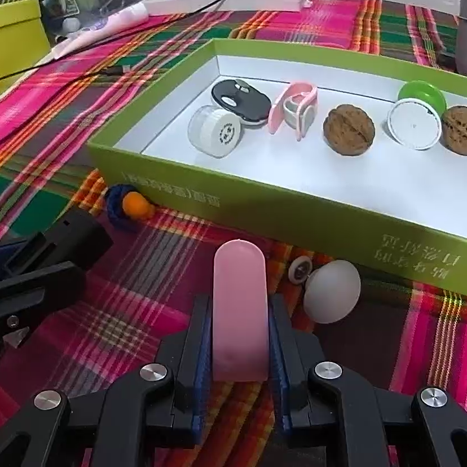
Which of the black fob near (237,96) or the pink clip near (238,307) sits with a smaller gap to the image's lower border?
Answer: the pink clip
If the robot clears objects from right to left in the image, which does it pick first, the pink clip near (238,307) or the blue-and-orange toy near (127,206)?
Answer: the pink clip
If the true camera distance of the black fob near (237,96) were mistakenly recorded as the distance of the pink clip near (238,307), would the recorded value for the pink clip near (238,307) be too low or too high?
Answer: too high
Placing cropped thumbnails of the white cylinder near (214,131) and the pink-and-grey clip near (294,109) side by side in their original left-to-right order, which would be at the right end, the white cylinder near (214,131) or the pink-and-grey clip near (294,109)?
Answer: the pink-and-grey clip
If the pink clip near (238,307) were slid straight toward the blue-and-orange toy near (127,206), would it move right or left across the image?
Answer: left
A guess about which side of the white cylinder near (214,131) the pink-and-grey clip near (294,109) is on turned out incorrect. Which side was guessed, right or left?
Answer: left
